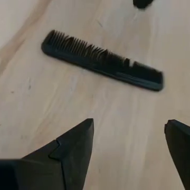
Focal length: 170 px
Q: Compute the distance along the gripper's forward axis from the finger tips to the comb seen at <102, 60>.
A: 84 mm
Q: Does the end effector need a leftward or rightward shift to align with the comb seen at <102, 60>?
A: left
